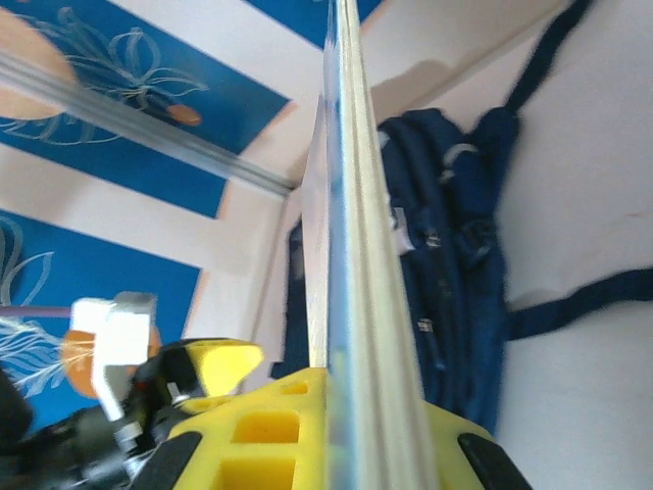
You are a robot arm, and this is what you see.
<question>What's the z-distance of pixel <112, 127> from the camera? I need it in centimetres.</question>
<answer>76.8 centimetres, roughly.</answer>
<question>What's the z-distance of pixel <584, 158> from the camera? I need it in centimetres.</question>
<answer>32.4 centimetres, roughly.</answer>
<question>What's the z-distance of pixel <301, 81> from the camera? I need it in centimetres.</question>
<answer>61.2 centimetres, roughly.</answer>
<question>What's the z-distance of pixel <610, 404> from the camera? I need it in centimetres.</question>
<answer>25.3 centimetres, roughly.</answer>
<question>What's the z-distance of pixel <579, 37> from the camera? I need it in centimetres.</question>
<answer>36.7 centimetres, roughly.</answer>
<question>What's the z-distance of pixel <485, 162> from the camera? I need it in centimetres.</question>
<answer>37.8 centimetres, roughly.</answer>
